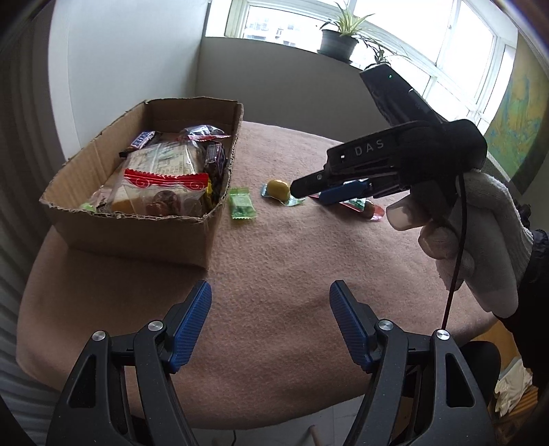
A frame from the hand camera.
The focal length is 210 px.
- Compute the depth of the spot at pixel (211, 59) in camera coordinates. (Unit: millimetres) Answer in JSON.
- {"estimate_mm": 556}
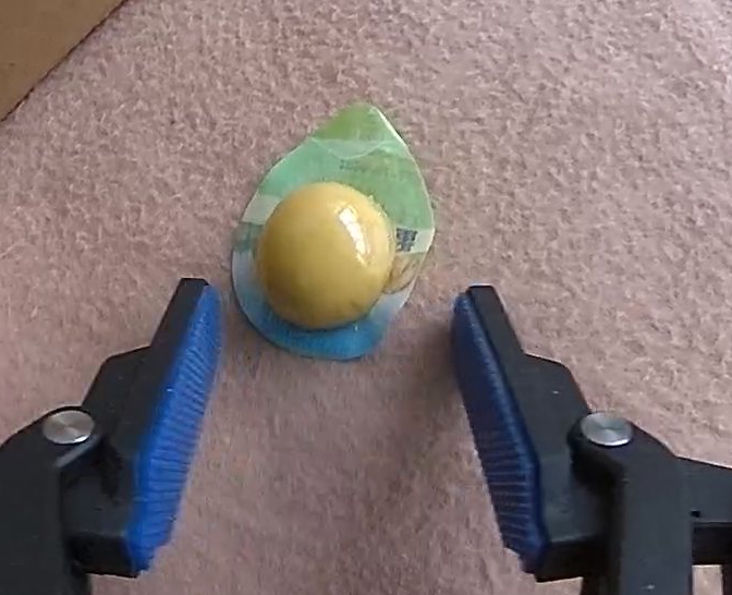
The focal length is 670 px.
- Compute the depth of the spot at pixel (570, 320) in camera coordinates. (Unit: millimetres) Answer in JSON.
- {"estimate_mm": 127}
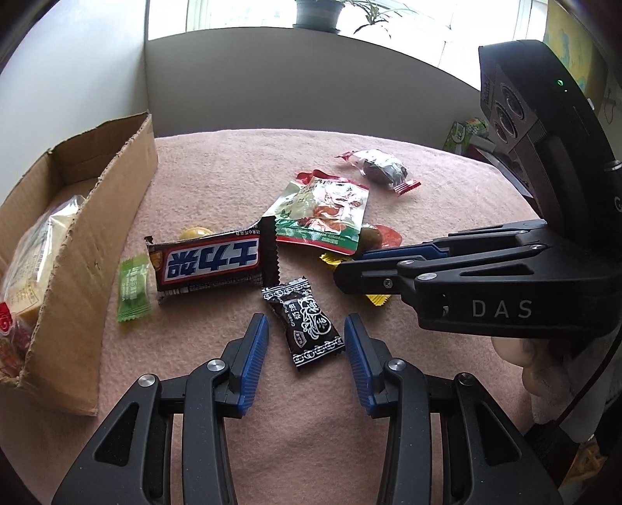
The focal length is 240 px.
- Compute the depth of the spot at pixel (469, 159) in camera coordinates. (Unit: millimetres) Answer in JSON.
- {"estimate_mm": 376}
